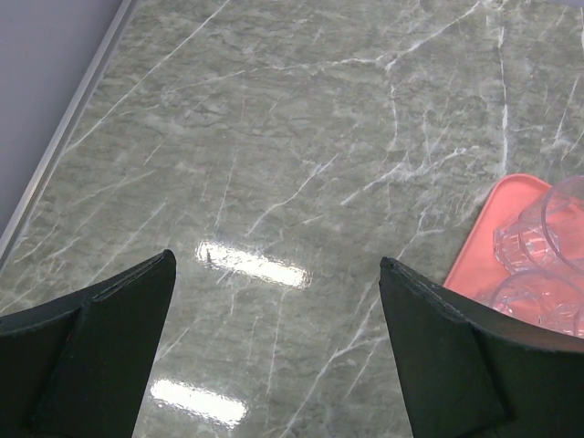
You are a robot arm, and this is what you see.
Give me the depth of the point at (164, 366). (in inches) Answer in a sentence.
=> From the lens, the point at (164, 366) is about 13.1 inches away.
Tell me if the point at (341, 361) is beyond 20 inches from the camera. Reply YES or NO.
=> NO
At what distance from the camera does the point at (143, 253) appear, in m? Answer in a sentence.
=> Along the camera's viewing axis, the point at (143, 253) is 0.362 metres out.
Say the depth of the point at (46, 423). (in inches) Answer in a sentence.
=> The camera sees the point at (46, 423) at a depth of 3.0 inches.
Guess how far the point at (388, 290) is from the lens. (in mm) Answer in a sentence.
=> From the viewpoint of this photo, the point at (388, 290) is 137 millimetres away.
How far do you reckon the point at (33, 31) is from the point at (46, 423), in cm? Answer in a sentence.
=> distance from the point at (33, 31) to the point at (46, 423) is roughly 44.9 centimetres
